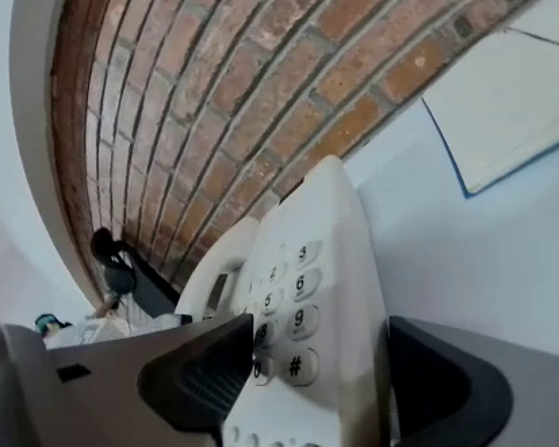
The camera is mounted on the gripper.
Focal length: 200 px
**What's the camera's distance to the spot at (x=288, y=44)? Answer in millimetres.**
Maybe 225 millimetres.

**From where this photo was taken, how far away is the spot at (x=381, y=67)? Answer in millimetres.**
Depth: 211 millimetres.

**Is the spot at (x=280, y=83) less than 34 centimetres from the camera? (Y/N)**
Y

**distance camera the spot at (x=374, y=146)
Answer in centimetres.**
Around 25.8 centimetres.

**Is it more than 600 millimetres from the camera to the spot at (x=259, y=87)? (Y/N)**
N

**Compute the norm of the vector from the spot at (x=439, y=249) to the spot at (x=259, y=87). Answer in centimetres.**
~31.1 centimetres

